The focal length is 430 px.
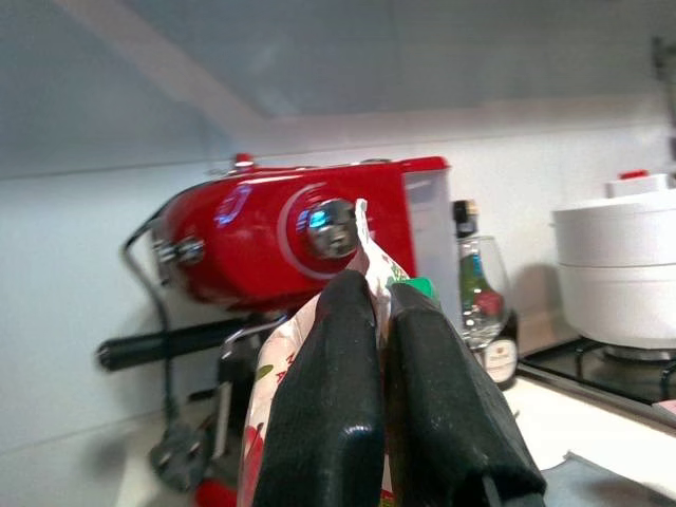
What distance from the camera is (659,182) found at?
50.6cm

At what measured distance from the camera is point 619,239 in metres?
0.48

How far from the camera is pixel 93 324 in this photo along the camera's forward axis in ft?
1.49

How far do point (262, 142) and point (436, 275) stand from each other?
0.938ft

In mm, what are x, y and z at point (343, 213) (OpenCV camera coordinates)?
(3, -31, 317)

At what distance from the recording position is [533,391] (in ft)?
1.70

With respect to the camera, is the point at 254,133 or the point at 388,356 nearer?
the point at 388,356

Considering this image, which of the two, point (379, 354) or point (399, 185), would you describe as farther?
point (399, 185)

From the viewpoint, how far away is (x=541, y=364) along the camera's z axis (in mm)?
566

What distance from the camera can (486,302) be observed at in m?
0.51

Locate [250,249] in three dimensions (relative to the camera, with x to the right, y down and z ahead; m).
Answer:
(-0.064, -0.004, 0.307)

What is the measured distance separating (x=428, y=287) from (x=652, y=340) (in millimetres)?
500

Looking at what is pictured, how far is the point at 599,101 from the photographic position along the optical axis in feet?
2.71

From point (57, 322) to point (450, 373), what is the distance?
0.49 metres

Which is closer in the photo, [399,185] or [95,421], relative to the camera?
[399,185]

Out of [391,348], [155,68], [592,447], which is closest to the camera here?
[391,348]

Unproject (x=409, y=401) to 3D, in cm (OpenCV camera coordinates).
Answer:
(1.0, 2.0, 6.0)

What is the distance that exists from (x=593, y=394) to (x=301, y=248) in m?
0.38

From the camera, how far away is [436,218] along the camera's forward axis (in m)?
0.37

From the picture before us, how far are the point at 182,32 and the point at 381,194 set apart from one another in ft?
1.09

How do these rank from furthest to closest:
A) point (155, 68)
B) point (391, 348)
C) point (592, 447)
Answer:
point (155, 68) > point (592, 447) > point (391, 348)

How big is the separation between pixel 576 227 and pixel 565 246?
3.3 centimetres

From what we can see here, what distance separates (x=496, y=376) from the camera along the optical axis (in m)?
0.52
